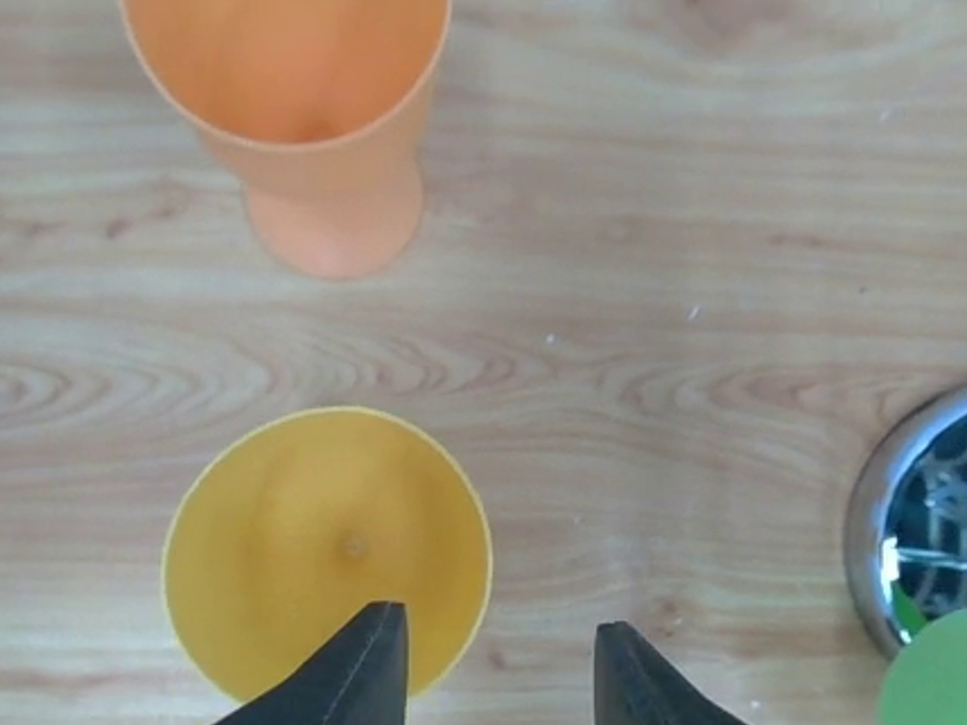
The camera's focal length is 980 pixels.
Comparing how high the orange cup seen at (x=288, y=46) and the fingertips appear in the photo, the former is higher.
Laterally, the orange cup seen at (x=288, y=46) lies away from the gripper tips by 7.4 centimetres to the left.
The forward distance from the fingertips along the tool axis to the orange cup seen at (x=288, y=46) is 23.9 centimetres.
